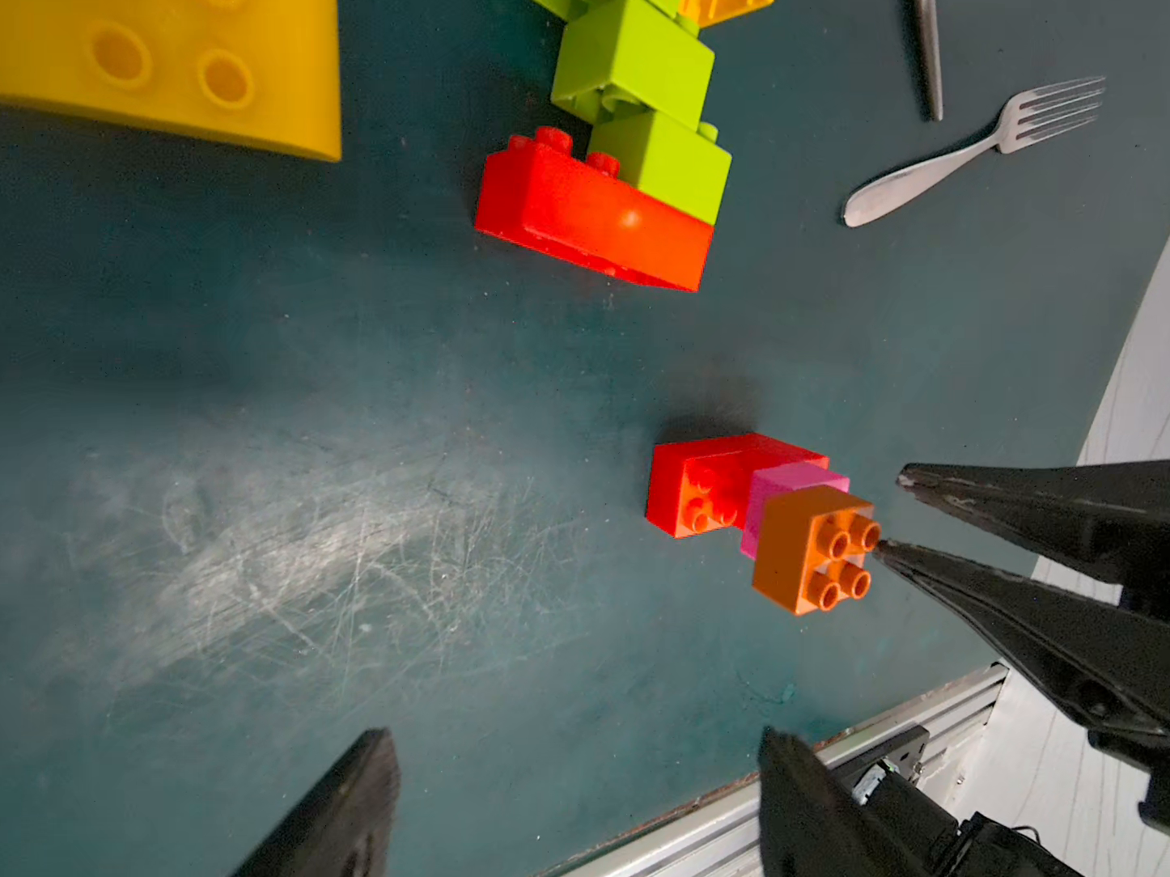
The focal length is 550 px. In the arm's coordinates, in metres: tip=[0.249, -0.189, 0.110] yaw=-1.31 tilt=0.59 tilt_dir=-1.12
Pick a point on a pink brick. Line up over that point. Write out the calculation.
Pink brick: pixel (798, 476)
Where the gripper would land: (406, 527)
Gap right in the image ≈ 0.133 m
Gap up in the image ≈ 0.002 m
Image right, in the arm's axes = (cos(yaw), sin(yaw)) = (cos(-1.31), sin(-1.31)) = (0.258, -0.966)
Image up, in the arm's axes = (-sin(yaw), cos(yaw)) = (0.966, 0.258)
Move = gap right × image right + gap up × image up = 0.133 × (0.258, -0.966) + 0.002 × (0.966, 0.258) = (0.036, -0.128) m
Target = tip + move = (0.249, -0.189) + (0.036, -0.128) = (0.285, -0.317) m
Distance to move = √(0.036² + (-0.128)²) = 0.133 m
Lined up already (within 0.02 m)? 0.133 ≥ 0.02, so no
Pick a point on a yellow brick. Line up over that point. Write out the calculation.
Yellow brick: pixel (215, 64)
Where the gripper would land: (406, 527)
Gap right in the image ≈ -0.031 m
Gap up in the image ≈ 0.111 m
Image right, in the arm's axes = (cos(yaw), sin(yaw)) = (cos(-1.31), sin(-1.31)) = (0.258, -0.966)
Image up, in the arm's axes = (-sin(yaw), cos(yaw)) = (0.966, 0.258)
Move = gap right × image right + gap up × image up = -0.031 × (0.258, -0.966) + 0.111 × (0.966, 0.258) = (0.099, 0.059) m
Target = tip + move = (0.249, -0.189) + (0.099, 0.059) = (0.348, -0.130) m
Distance to move = √(0.099² + 0.059²) = 0.115 m
Lined up already (within 0.02 m)? 0.115 ≥ 0.02, so no
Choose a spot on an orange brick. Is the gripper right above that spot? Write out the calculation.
Orange brick: pixel (820, 532)
Where the gripper would land: (406, 527)
Gap right in the image ≈ 0.106 m
Gap up in the image ≈ 0.000 m
Image right, in the arm's axes = (cos(yaw), sin(yaw)) = (cos(-1.31), sin(-1.31)) = (0.258, -0.966)
Image up, in the arm's axes = (-sin(yaw), cos(yaw)) = (0.966, 0.258)
Move = gap right × image right + gap up × image up = 0.106 × (0.258, -0.966) + 0.000 × (0.966, 0.258) = (0.027, -0.102) m
Target = tip + move = (0.249, -0.189) + (0.027, -0.102) = (0.276, -0.291) m
Distance to move = √(0.027² + (-0.102)²) = 0.106 m
Lined up (within 0.02 m)? 0.106 ≥ 0.02, so no
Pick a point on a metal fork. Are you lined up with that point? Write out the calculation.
Metal fork: pixel (1046, 112)
Where the gripper would land: (406, 527)
Gap right in the image ≈ 0.387 m
Gap up in the image ≈ 0.144 m
Image right, in the arm's axes = (cos(yaw), sin(yaw)) = (cos(-1.31), sin(-1.31)) = (0.258, -0.966)
Image up, in the arm's axes = (-sin(yaw), cos(yaw)) = (0.966, 0.258)
Move = gap right × image right + gap up × image up = 0.387 × (0.258, -0.966) + 0.144 × (0.966, 0.258) = (0.239, -0.337) m
Target = tip + move = (0.249, -0.189) + (0.239, -0.337) = (0.488, -0.526) m
Distance to move = √(0.239² + (-0.337)²) = 0.413 m
Lined up (within 0.02 m)? 0.413 ≥ 0.02, so no
